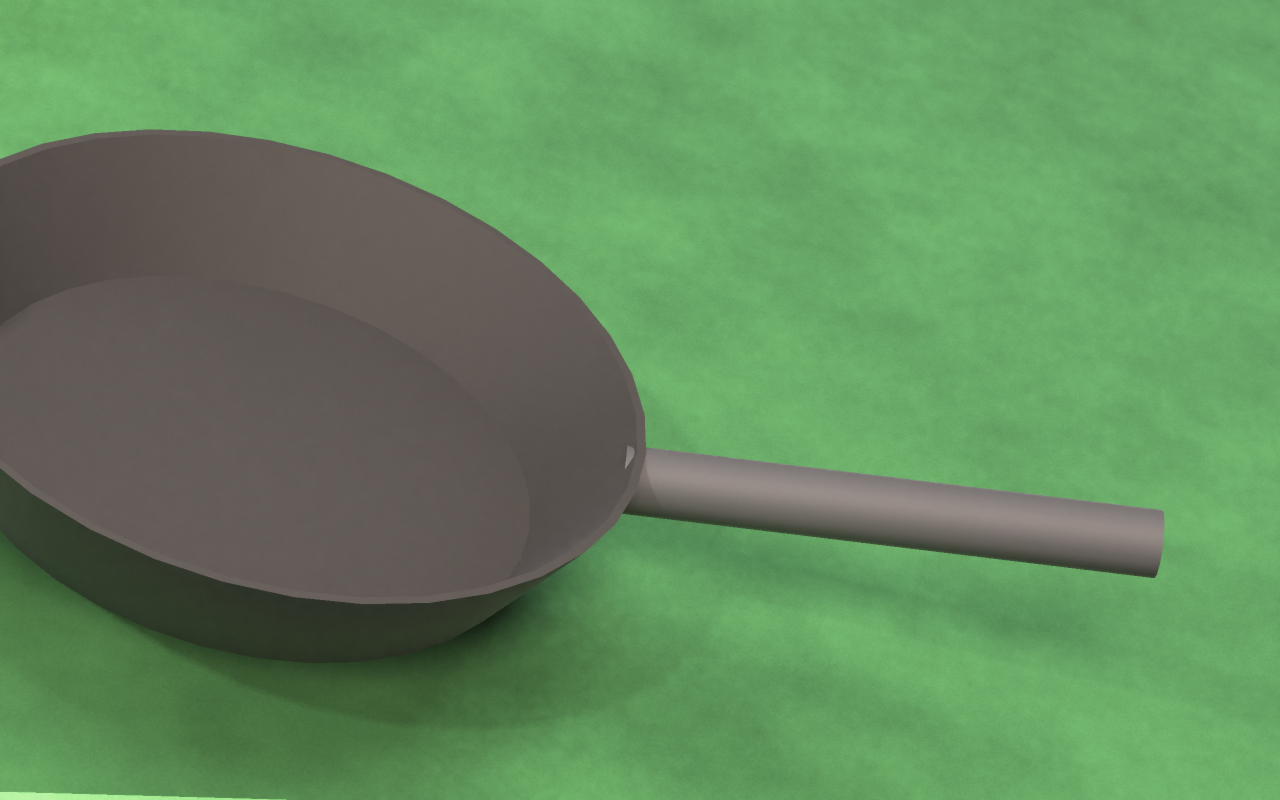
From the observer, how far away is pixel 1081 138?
158.4 cm

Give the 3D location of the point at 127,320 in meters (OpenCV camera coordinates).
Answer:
(-0.169, -0.026, 1.286)

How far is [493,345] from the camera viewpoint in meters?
1.309

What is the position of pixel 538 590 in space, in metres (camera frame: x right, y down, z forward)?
(-0.032, 0.061, 1.242)

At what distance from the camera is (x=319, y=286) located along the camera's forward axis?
1.326m

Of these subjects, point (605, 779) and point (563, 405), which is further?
point (563, 405)

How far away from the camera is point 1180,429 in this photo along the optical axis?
1.430m

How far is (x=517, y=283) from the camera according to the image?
1310mm

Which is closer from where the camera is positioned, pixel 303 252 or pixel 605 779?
pixel 605 779

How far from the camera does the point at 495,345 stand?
130.9cm

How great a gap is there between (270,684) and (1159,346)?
0.444 meters

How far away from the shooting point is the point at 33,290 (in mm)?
1278

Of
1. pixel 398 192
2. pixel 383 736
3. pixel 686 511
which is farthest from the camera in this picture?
pixel 398 192

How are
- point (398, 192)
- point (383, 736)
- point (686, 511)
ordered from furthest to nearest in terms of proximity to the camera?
point (398, 192) → point (686, 511) → point (383, 736)

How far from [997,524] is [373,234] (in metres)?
0.241

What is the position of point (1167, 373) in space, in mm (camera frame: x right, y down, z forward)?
(197, -10, 1459)

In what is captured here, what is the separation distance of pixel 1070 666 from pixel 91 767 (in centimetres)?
34.8

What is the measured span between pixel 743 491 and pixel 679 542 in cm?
5.6

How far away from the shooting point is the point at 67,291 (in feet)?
4.230

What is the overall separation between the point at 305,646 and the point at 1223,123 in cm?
60.6

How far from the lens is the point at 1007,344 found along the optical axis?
4.731 feet

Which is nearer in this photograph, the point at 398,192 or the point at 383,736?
the point at 383,736

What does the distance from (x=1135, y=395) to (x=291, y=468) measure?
35.1 cm
